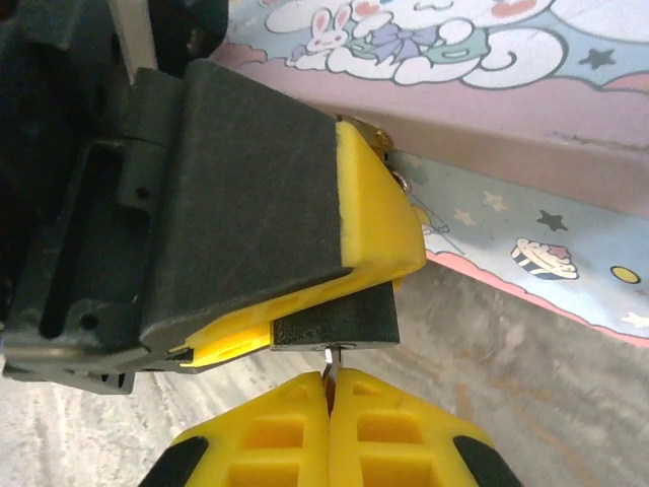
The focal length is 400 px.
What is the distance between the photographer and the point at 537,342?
13.7cm

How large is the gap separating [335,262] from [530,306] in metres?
0.106

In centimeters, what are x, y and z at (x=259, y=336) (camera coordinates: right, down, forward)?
(-1.5, 2.1, 9.1)

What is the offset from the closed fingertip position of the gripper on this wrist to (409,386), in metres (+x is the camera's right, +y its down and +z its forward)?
(0.029, 0.016, 0.048)

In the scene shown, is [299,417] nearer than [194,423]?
Yes

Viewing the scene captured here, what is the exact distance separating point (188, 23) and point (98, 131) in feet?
0.155

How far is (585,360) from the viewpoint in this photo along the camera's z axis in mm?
131

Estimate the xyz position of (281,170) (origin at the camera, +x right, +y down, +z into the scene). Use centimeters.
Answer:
(-0.8, -1.3, 7.3)

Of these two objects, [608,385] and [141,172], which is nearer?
[141,172]

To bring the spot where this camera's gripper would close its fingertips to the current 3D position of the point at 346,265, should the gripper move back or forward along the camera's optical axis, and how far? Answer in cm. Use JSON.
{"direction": "back", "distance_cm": 2.5}

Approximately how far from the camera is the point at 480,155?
8.0 centimetres

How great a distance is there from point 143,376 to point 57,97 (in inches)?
5.63

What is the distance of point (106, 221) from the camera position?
2.70 inches

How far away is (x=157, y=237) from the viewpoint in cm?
6.4

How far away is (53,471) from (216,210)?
0.551ft

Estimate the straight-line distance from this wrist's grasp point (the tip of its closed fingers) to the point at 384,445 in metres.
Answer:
0.034

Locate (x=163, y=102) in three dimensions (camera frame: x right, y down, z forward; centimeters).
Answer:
(-3.1, -2.7, 7.6)

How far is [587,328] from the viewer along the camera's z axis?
0.135 meters

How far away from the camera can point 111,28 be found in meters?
0.071

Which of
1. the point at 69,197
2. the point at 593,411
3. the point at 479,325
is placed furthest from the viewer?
the point at 479,325

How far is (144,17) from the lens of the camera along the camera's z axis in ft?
0.276

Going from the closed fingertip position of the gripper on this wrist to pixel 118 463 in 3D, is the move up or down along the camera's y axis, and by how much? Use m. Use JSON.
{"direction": "down", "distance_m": 0.052}

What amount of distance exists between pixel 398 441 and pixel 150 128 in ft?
0.244

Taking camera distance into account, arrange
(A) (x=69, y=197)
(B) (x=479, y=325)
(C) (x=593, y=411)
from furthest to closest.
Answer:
(B) (x=479, y=325) → (C) (x=593, y=411) → (A) (x=69, y=197)

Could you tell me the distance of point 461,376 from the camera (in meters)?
0.139

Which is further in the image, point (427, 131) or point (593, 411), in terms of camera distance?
point (593, 411)

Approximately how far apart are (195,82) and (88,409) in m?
0.162
